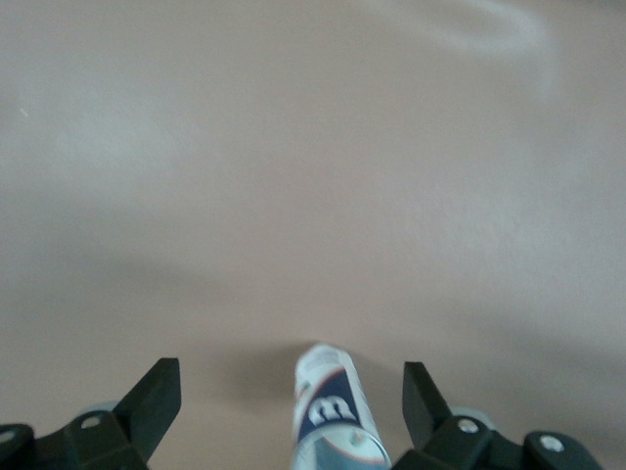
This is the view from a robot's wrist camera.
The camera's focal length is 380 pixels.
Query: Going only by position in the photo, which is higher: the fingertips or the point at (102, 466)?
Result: the fingertips
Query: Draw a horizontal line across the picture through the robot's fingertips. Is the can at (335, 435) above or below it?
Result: below
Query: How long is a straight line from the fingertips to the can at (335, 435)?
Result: 6.0 inches
